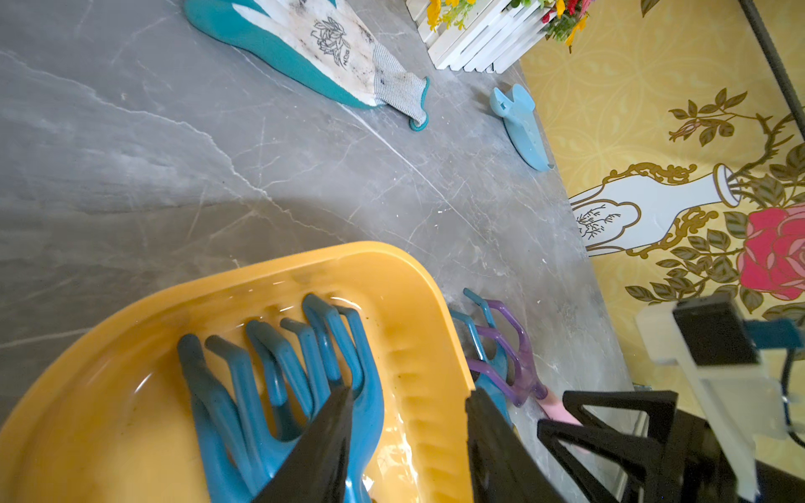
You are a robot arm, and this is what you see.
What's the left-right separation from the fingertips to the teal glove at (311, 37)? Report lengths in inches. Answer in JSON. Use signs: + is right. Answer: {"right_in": -3.0}
